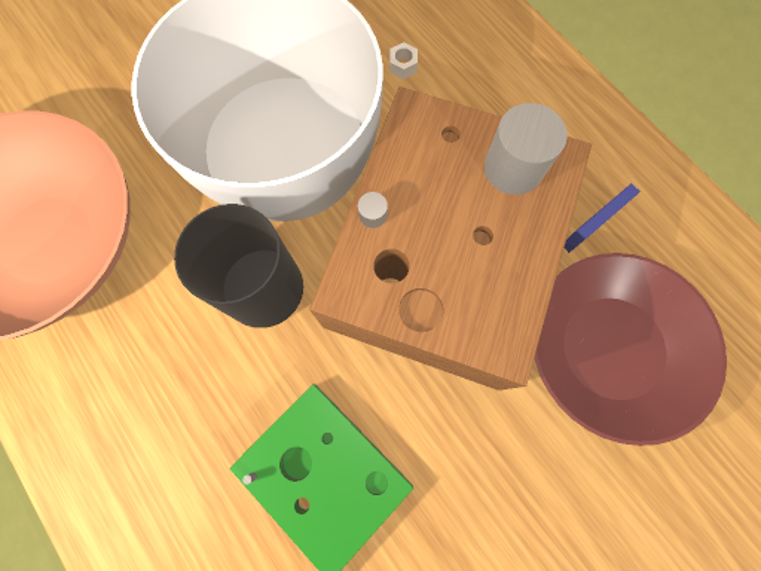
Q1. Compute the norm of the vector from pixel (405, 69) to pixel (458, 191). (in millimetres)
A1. 167

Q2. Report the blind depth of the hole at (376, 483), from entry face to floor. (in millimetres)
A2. 5

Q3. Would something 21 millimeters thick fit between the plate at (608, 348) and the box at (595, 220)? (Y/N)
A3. N.

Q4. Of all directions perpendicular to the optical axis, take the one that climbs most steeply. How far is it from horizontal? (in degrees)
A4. 15

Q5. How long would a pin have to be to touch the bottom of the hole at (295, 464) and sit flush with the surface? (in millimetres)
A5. 13

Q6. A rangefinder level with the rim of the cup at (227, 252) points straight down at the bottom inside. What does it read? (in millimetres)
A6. 89

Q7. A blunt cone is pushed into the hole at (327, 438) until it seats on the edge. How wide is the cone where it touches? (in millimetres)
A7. 9

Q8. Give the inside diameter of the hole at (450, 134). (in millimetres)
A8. 14

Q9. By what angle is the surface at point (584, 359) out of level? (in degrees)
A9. 0

